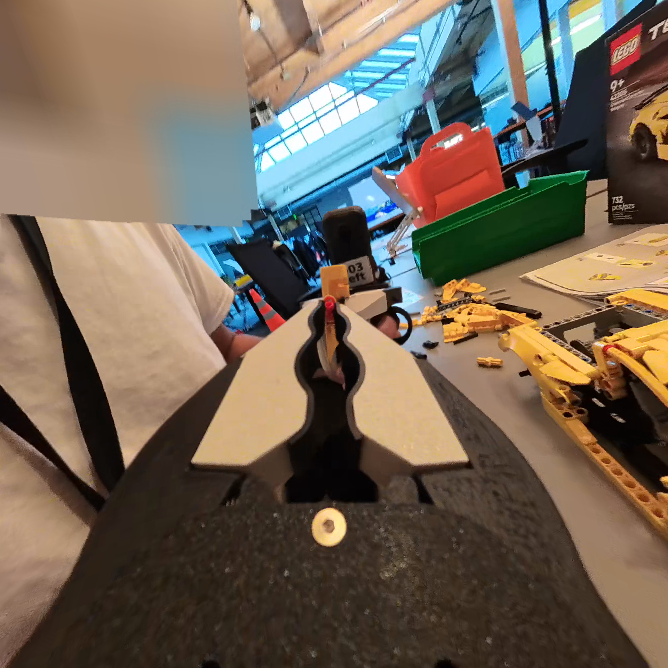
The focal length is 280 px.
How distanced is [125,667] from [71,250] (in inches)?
10.50

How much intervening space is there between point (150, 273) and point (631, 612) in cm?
38.0

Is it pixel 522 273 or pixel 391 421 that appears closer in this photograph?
pixel 391 421

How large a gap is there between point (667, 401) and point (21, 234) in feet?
1.250

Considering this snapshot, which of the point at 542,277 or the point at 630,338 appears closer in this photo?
the point at 630,338

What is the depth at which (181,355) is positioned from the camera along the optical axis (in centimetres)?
26.3

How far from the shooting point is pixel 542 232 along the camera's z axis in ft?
1.659

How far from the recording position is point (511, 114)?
176.50 inches

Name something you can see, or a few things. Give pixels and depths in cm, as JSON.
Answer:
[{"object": "small red pin", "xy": [328, 303], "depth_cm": 14.0}, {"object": "dark set box", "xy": [636, 126], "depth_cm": 39.7}, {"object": "ribbed green bin", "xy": [506, 228], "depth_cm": 50.9}, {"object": "partly built yellow car", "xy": [596, 379], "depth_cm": 18.7}, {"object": "open instruction booklet", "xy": [614, 267], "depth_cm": 35.6}, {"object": "orange bag", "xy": [455, 173], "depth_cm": 96.9}]

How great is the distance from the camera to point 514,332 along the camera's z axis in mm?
251

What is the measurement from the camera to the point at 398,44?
15.847 ft

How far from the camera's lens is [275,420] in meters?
0.074

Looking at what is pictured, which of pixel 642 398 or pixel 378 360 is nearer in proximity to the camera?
pixel 378 360

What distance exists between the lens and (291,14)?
347.2cm

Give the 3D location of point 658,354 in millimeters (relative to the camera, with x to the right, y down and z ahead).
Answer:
(169, 11, 146)

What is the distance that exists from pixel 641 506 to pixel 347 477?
170 millimetres

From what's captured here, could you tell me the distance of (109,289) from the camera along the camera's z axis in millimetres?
226

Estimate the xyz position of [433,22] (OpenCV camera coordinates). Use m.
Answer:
(1.652, -5.159, 4.646)
